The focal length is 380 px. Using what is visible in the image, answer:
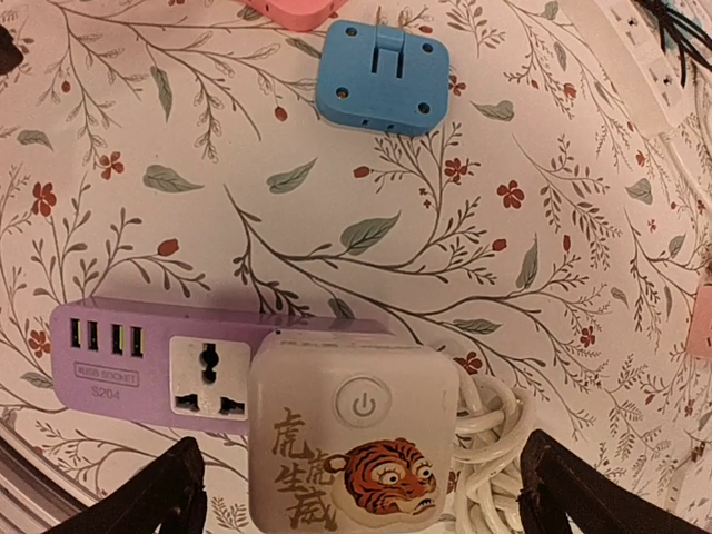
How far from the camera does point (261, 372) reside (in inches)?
3.42

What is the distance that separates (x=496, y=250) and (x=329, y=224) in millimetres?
90

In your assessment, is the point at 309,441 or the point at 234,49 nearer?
the point at 309,441

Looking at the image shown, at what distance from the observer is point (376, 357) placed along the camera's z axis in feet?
0.300

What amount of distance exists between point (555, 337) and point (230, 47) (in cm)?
24.5

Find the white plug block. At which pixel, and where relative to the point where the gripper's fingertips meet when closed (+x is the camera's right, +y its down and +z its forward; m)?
(354,445), offset (-0.002, -0.008, -0.007)

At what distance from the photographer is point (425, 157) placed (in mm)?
188

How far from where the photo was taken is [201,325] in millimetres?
141

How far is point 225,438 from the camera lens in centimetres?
17.1

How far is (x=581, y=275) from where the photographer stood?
8.13 inches

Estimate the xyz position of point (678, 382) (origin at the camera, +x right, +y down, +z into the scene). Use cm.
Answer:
(27.1, 9.9, 23.1)

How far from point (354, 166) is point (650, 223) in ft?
0.719

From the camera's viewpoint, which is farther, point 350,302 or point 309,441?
point 350,302

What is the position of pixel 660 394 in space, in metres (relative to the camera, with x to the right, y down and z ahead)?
(0.244, 0.104, 0.226)

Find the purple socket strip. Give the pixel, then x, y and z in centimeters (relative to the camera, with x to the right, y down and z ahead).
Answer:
(145, 367), at (-8.7, 4.2, 13.6)

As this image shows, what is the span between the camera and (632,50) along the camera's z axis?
0.600 ft

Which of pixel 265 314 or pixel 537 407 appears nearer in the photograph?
pixel 265 314

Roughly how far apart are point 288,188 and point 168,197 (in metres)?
0.059

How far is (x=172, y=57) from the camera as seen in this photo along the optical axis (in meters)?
0.164
